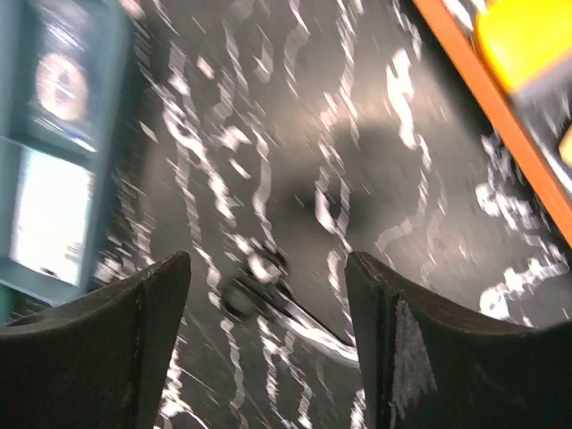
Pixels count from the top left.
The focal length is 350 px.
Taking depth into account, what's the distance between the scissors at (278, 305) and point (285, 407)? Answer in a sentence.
That's roughly 86 millimeters.
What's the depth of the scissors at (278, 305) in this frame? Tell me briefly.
About 253 millimeters.
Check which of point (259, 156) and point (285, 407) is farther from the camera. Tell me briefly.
Point (285, 407), I'd say.
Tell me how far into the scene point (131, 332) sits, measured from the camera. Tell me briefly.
93 millimeters, roughly.
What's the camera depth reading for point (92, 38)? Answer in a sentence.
I'd estimate 234 millimeters.
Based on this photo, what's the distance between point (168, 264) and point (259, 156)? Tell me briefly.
Roughly 125 millimeters.
